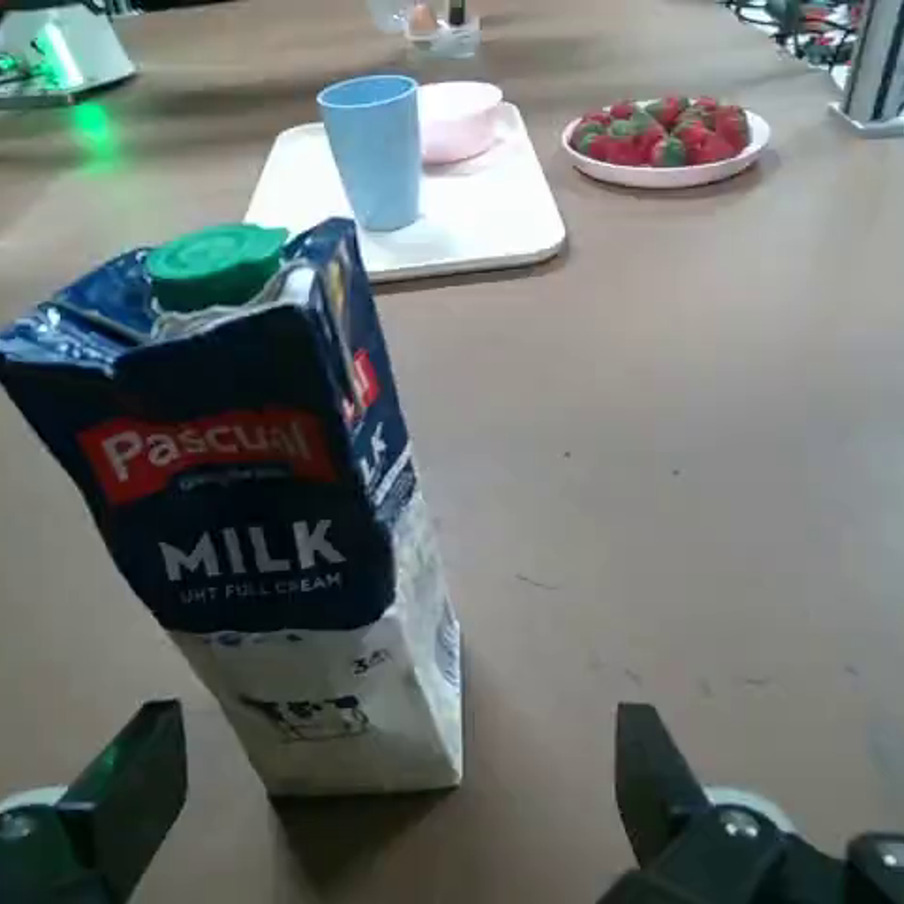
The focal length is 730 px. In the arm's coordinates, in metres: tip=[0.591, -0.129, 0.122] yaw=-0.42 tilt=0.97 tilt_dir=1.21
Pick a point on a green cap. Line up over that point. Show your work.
Green cap: at (221, 264)
Spot straight below the gripper: (459, 902)
Offset right in the image ≈ -0.035 m
Offset up in the image ≈ 0.072 m
Image right, in the arm's axes = (cos(yaw), sin(yaw)) = (cos(-0.42), sin(-0.42)) = (0.913, -0.408)
Image up, in the arm's axes = (-sin(yaw), cos(yaw)) = (0.408, 0.913)
Move = offset right × image right + offset up × image up = -0.035 × (0.913, -0.408) + 0.072 × (0.408, 0.913) = (-0.003, 0.080) m
Goal = tip + move = (0.591, -0.129) + (-0.003, 0.080) = (0.588, -0.049) m
Distance to move = √((-0.003)² + 0.080²) = 0.080 m
Lined up to begin with (within 0.02 m)? 0.080 ≥ 0.02, so no
